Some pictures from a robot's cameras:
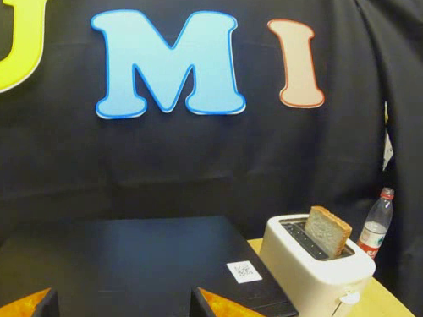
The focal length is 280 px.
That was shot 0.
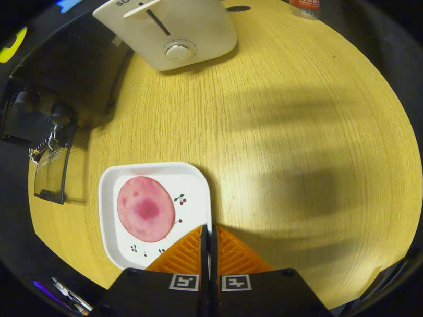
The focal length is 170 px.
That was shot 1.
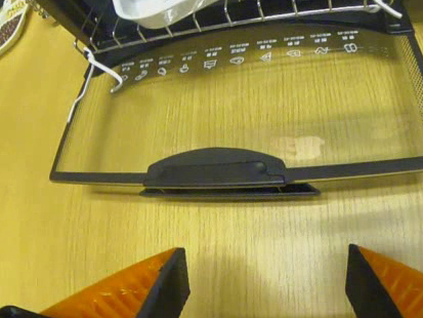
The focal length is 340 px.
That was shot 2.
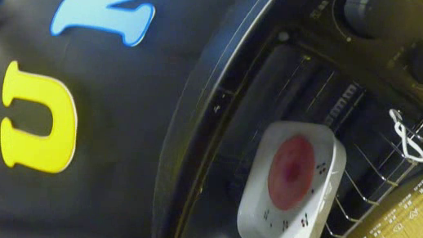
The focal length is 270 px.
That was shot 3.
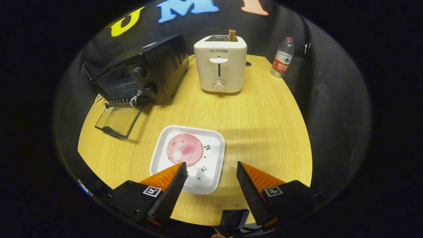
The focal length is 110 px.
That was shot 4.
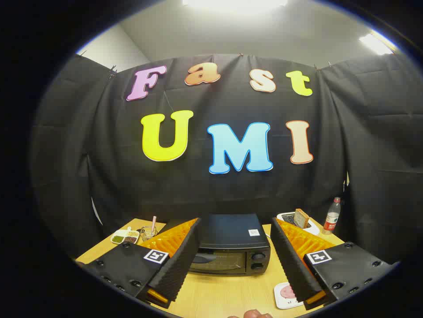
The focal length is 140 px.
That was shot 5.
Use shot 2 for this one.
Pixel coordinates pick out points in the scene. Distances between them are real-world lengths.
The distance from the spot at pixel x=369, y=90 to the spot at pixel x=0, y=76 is 47.7 centimeters.
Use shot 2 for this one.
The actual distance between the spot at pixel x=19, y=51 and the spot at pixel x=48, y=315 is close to 45.5 centimeters.
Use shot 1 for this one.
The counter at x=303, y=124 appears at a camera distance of 14.0 centimeters.
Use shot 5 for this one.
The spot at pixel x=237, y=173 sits 77.5 centimeters from the camera.
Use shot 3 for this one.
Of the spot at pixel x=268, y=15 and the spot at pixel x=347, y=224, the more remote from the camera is the spot at pixel x=347, y=224.
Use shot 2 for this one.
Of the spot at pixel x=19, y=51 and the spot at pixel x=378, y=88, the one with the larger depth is the spot at pixel x=19, y=51.
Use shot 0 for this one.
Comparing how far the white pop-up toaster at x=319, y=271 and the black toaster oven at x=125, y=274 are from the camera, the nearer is the black toaster oven.
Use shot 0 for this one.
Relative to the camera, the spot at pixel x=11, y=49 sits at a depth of 43.4 centimeters.
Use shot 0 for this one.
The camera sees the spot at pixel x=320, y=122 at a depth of 81.6 centimeters.
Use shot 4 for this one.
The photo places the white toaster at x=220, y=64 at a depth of 21.1 centimeters.
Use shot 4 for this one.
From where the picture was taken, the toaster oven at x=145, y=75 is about 18.6 centimeters away.
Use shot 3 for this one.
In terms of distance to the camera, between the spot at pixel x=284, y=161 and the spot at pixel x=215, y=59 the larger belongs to the spot at pixel x=284, y=161.
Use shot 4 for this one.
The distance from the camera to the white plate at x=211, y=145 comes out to 22.7 centimeters.
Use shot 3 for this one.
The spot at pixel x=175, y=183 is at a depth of 16.7 centimeters.
